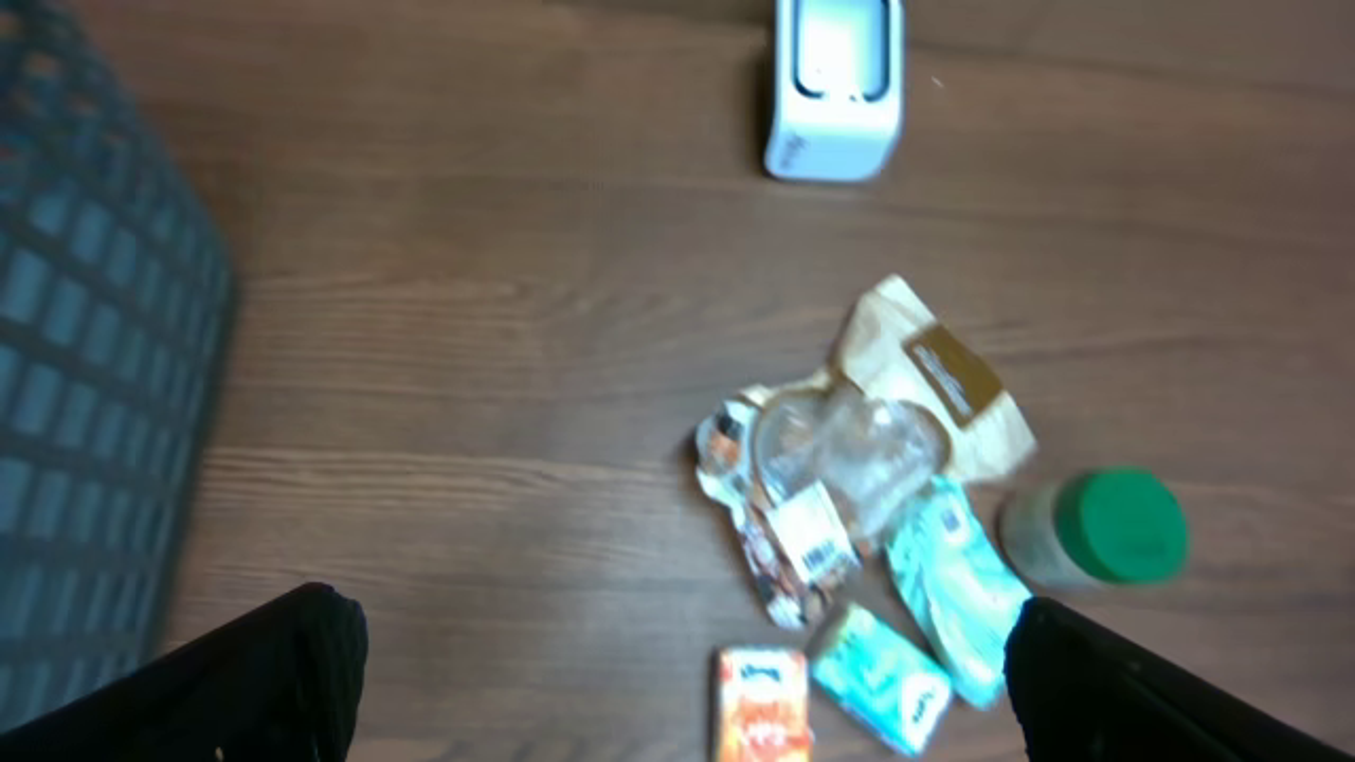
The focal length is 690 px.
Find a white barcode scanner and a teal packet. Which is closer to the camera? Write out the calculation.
White barcode scanner: at (839, 34), depth ≈ 47.9 cm
Teal packet: at (886, 684), depth ≈ 39.6 cm
Compare the depths: 39.6 < 47.9
Answer: teal packet
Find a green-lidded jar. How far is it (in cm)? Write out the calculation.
Location: (1093, 532)
Endpoints: (1090, 472), (1098, 584)
Span in the image = √((1098 − 1090)² + (584 − 472)²) = 112 px
Real span ≈ 6.3 cm
Distance from the camera = focal length × real span ÷ span in the image = 690 × 6.3 ÷ 112 = 38.8 cm
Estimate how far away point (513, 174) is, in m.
0.502
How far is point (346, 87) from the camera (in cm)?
50.8
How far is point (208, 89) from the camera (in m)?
0.493
